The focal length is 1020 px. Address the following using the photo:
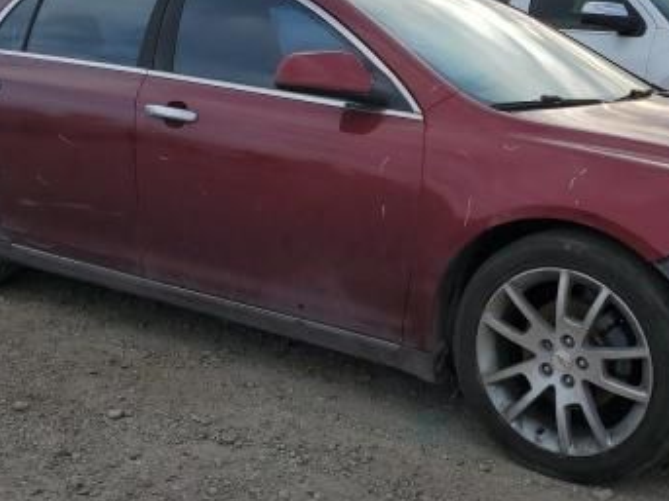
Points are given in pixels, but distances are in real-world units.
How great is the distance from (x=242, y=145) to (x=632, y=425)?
69.4 inches

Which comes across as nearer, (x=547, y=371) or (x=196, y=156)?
(x=547, y=371)

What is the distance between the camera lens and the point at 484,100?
3551 mm

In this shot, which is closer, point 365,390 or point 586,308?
point 586,308

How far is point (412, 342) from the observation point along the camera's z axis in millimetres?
3578

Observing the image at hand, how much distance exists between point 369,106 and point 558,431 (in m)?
1.30

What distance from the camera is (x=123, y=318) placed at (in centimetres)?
491

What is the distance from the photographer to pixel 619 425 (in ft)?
10.4

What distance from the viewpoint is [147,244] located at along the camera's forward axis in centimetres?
429

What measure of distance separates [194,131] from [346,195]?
30.0 inches

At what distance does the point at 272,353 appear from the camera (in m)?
4.44

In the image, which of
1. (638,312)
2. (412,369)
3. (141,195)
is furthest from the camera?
(141,195)

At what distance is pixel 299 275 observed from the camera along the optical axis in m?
3.81

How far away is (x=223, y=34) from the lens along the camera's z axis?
4.12m

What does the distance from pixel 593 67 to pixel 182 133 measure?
5.93 feet

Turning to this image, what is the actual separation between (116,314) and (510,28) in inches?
89.6

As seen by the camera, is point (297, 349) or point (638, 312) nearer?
point (638, 312)

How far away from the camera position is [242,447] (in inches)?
140

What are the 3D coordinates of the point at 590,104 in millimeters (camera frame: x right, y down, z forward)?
(969, -555, 3807)

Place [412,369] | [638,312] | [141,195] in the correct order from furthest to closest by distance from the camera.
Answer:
[141,195]
[412,369]
[638,312]

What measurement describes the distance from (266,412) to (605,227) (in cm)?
148

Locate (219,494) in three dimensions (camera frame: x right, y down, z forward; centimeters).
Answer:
(-35, 76, 323)

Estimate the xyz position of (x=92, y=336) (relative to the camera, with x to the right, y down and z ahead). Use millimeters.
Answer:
(-1072, 381, 4667)
